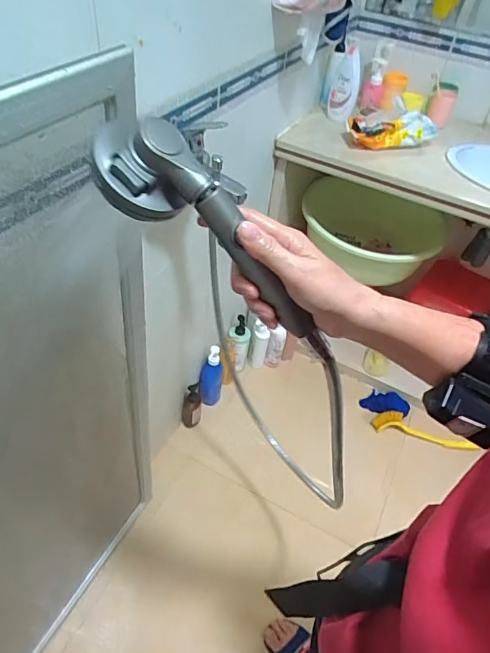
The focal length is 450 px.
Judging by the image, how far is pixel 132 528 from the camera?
1.179 m

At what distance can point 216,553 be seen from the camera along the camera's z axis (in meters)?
1.195

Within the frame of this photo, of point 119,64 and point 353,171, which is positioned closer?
point 119,64

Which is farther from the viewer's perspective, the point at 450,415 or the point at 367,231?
the point at 367,231

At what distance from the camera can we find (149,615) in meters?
1.089

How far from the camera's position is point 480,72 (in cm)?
134.0

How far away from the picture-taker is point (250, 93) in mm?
982

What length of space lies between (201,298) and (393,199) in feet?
2.482

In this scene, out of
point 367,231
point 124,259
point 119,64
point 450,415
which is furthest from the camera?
point 367,231

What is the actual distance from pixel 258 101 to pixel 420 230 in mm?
896

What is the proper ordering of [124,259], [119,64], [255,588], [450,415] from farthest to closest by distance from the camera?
[255,588] → [124,259] → [119,64] → [450,415]

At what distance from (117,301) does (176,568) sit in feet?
2.726

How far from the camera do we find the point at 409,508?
1.655 m

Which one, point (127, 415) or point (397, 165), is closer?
point (127, 415)

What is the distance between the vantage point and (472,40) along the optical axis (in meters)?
1.334

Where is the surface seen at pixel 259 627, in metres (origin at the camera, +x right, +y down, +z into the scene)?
(0.035, 0.751, 1.101)

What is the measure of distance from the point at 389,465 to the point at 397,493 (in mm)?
111

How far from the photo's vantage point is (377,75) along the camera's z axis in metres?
1.359

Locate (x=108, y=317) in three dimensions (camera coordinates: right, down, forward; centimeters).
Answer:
(-20.5, -1.3, 66.9)

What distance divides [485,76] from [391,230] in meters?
0.521

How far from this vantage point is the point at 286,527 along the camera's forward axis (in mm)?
1275

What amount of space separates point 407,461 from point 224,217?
5.098 ft

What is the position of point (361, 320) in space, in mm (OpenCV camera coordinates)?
(98, -4, 381)
